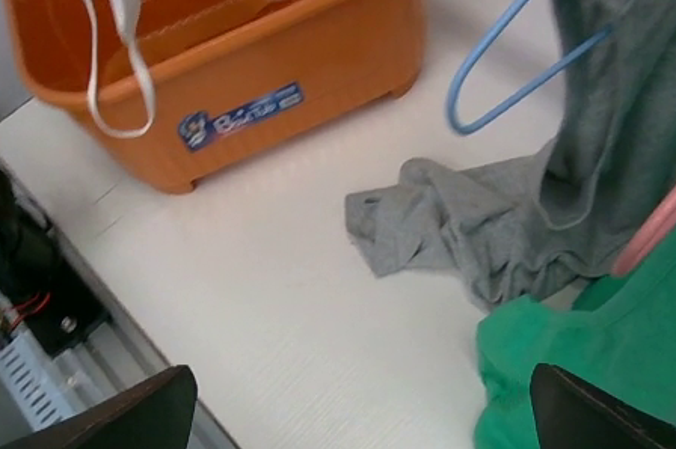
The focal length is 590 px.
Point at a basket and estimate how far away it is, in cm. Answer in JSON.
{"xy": [251, 71], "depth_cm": 50.7}
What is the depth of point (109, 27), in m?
0.678
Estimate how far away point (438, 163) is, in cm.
59.0
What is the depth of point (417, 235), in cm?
51.8
